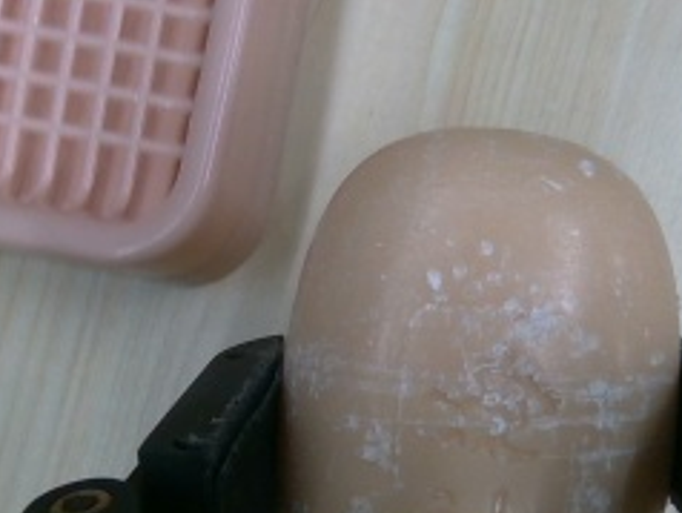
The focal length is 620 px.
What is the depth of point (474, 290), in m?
0.073
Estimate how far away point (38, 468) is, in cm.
14.9
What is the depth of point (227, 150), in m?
0.115
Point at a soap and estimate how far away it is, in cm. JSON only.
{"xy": [485, 342], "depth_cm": 7.3}
